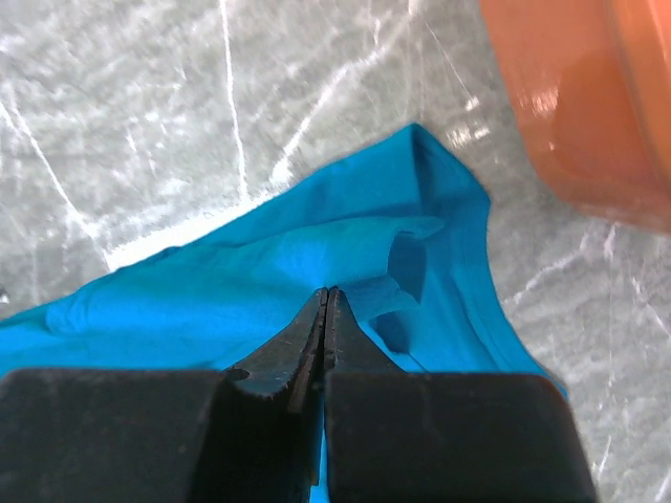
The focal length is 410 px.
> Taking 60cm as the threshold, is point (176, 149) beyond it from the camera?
No
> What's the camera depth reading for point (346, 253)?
21cm
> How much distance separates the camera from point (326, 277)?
21cm
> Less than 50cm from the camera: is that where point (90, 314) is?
Yes
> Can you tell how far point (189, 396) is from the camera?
3cm
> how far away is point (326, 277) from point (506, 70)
15cm
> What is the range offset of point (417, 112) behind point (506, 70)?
4cm
